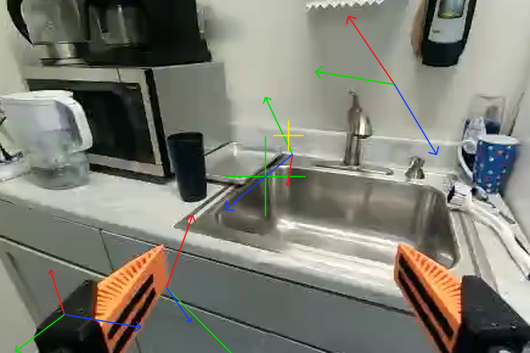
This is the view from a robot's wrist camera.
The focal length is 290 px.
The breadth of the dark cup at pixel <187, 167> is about 0.076 m.
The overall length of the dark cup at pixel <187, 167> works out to 0.177 m.
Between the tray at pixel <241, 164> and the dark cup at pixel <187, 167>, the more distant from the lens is the tray.
